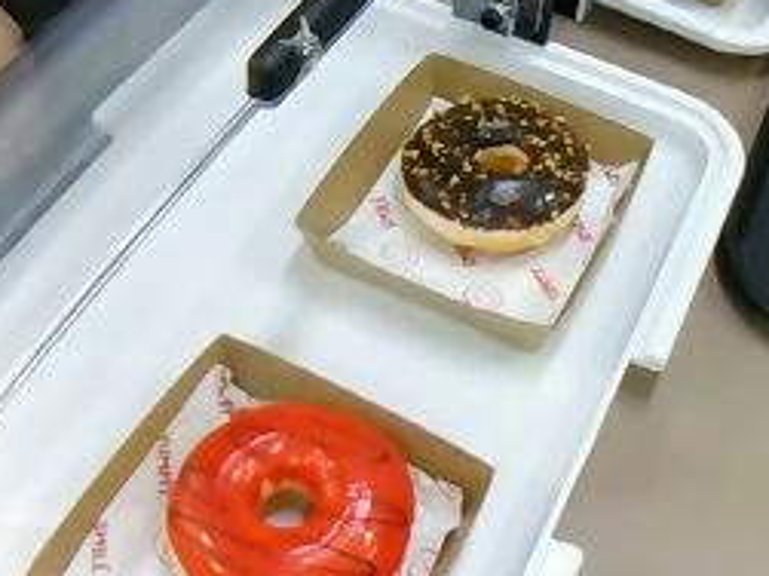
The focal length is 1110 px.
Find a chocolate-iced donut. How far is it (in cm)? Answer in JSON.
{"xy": [494, 166], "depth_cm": 55.0}
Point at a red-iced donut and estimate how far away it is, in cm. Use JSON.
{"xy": [317, 458], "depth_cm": 42.0}
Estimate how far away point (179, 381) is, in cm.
43.9
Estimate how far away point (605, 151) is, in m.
0.583
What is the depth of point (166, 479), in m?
0.429
